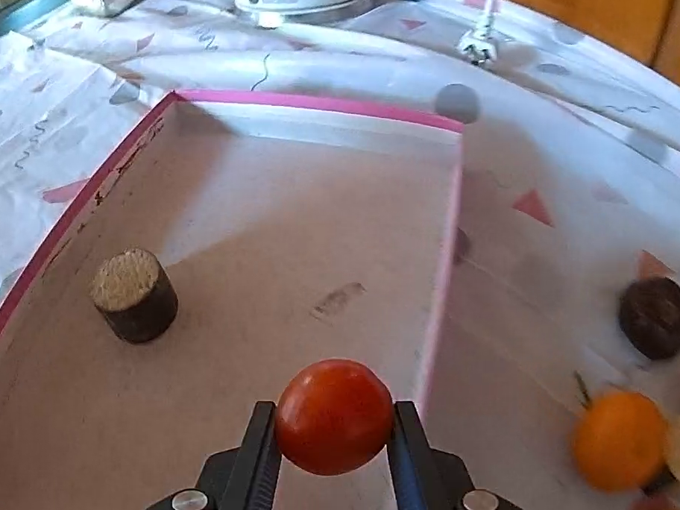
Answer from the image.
Straight-line distance, the spotted plastic cloth seen at (597, 177) to the red tomato seen at (336, 409): 0.246 m.
Of the two, the shallow pink-rimmed tray and the red tomato, the farther is the shallow pink-rimmed tray.
A grasp on the red tomato requires a jaw opening of about 0.028 m.
